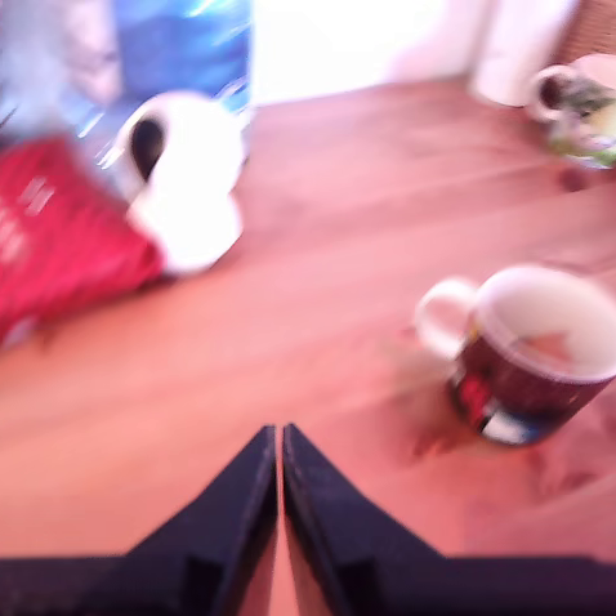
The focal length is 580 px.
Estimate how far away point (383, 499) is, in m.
0.326
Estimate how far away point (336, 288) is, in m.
0.438
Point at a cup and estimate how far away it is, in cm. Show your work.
Position in the image: (547, 338)
Opposite edges: (452, 393), (586, 280)
Size in the image = sqrt((586 - 452)^2 + (393 - 280)^2) = 175 px
Real size ≈ 9.9 cm
Distance = focal length * real size / size in the image = 580 * 9.9 / 175 = 32.8 cm
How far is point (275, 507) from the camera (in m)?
0.111
